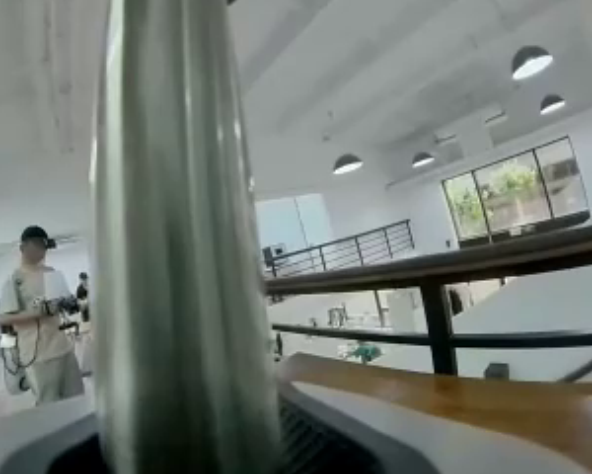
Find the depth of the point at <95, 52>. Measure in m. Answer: 2.188 m
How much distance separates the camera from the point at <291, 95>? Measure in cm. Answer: 463.7 cm
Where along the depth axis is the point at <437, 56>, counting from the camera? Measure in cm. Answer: 417.9 cm
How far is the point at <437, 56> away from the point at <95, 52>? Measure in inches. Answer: 182.4 in
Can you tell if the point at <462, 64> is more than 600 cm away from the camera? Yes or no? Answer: no
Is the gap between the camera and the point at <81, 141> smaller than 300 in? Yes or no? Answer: yes
